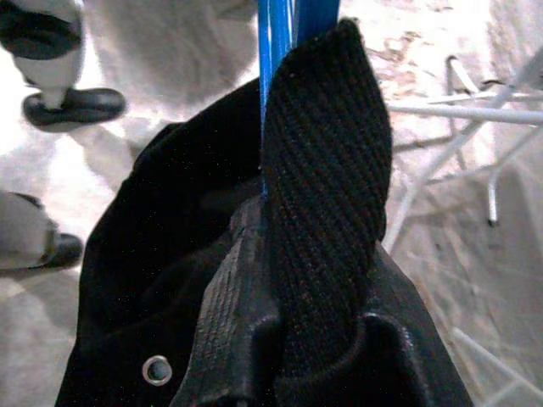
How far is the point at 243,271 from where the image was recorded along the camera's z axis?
6.3 cm

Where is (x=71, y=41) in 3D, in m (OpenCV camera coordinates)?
(-0.246, -0.195, 0.423)

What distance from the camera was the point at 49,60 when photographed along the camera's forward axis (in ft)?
1.454

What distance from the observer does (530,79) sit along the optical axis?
656 millimetres

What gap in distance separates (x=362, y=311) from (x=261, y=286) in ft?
0.057

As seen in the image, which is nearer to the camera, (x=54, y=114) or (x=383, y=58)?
(x=54, y=114)

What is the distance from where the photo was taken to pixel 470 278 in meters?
1.034

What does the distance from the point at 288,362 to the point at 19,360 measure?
782 mm

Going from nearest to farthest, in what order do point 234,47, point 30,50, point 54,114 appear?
point 30,50 < point 54,114 < point 234,47

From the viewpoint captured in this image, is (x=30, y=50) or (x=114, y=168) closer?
(x=30, y=50)

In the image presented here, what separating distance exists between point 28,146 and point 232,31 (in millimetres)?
551

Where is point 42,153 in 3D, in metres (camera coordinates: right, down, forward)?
(-0.458, -0.093, 0.688)

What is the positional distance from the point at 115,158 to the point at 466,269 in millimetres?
1014

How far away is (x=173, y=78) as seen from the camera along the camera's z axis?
823 mm

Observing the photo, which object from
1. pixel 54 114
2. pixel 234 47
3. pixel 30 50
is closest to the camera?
pixel 30 50

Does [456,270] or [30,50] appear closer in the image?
[30,50]

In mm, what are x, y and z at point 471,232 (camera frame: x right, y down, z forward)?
(622, 104, 1061)

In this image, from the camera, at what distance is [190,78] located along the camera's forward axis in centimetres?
83.8

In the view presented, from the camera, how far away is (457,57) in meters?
1.178

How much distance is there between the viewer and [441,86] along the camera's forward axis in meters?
1.130

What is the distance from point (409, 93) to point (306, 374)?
1.165 meters

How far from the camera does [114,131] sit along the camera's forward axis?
0.744m

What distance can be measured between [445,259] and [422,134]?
384 millimetres
